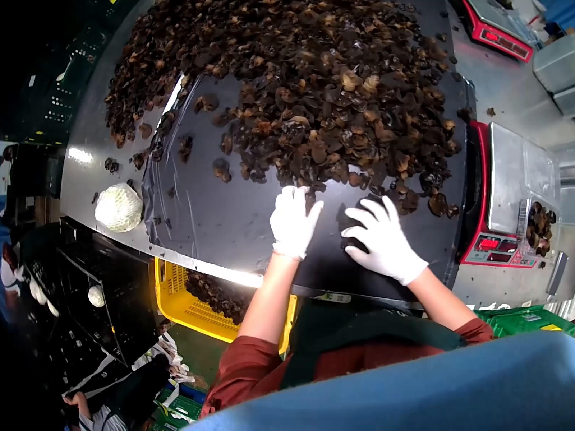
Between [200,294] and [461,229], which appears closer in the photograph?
[461,229]

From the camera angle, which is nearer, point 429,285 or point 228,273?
point 429,285

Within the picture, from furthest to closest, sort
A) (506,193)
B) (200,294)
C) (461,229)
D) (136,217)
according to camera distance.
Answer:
(200,294), (136,217), (461,229), (506,193)

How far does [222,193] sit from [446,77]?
606mm

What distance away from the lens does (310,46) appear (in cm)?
34.9

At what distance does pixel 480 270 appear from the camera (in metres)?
0.364

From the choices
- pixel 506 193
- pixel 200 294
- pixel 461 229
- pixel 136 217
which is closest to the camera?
pixel 506 193

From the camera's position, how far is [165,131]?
467mm

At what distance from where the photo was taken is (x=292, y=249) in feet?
1.238

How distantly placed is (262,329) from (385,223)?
27.5 cm

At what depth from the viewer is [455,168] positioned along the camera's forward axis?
0.378m

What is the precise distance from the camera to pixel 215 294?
872mm

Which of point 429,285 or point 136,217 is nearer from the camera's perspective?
point 429,285

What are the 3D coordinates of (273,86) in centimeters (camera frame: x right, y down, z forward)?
(-3.5, -23.8, 36.2)

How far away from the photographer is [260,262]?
45.9 centimetres

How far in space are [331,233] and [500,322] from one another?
59.2 centimetres

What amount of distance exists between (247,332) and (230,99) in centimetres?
47.2

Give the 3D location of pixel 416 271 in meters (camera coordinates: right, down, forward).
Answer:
(0.202, 0.090, 0.302)

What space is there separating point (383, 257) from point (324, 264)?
13.4 centimetres

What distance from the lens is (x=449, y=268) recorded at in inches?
15.14

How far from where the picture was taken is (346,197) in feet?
1.362

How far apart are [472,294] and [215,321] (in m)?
0.918

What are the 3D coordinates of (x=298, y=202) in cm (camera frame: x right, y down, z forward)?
(1.8, -2.3, 38.6)
